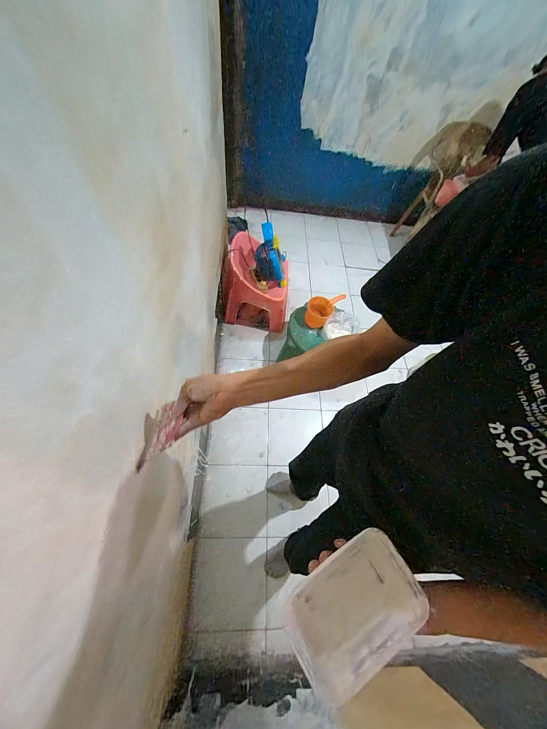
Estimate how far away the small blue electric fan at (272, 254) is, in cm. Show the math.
Edges: (268, 220), (269, 284)
True span: about 34.1 cm
Span in pixels = sqrt((269 - 268)^2 + (284 - 220)^2) = 64 px
Focal length: about 260 px
Distance from the camera = focal length * true span / span in pixels = 260 * 34.1 / 64 = 138.5 cm
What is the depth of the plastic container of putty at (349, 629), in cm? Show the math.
Edges: (299, 665), (408, 567)
True span: about 19.7 cm
Span in pixels = sqrt((408 - 299)^2 + (665 - 567)^2) = 147 px
Distance from the camera = focal length * true span / span in pixels = 260 * 19.7 / 147 = 34.8 cm
